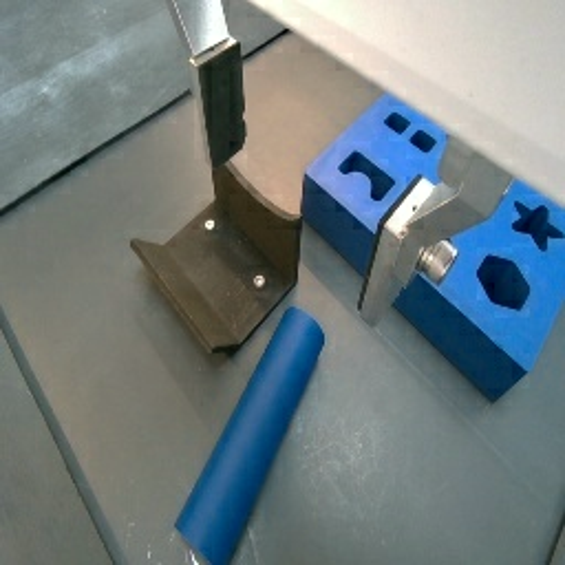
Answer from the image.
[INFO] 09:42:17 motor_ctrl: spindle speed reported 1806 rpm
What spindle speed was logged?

The logged spindle speed was 1806 rpm.

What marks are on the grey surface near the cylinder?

It has light scratches and scuff marks.

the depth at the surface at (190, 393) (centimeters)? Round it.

about 29 centimeters

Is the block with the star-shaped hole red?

No, it's blue.

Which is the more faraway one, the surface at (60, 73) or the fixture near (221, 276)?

the surface at (60, 73)

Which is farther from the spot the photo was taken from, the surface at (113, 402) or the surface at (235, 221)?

the surface at (235, 221)

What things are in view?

A blue block with shaped holes, a blue cylinder, a dark curved holder with two screws, and metal gripper fingers on a grey surface.

